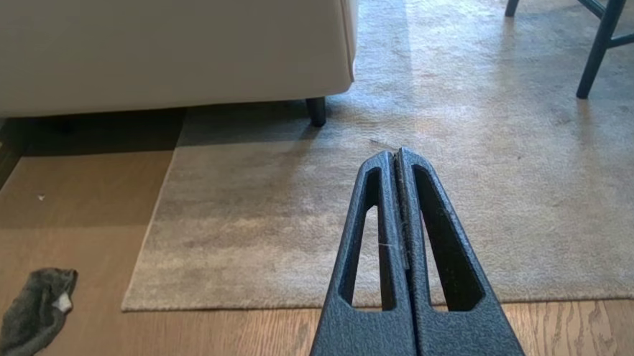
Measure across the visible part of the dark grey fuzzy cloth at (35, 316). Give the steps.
True span ≈ 9.8 cm
Endpoints: (13, 303), (58, 331)
Apparent span = √((58 − 13)² + (331 − 303)²) = 53 px
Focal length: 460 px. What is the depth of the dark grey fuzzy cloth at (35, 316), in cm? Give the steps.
Depth = focal length × true span / apparent span = 460 × 9.8 / 53 = 85.1 cm
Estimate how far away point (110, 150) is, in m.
1.110
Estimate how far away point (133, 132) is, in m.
1.141
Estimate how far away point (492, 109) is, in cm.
107.2
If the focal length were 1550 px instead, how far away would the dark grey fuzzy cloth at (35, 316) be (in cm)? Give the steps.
Depth = focal length × true span / apparent span = 1550 × 9.8 / 53 = 286.6 cm
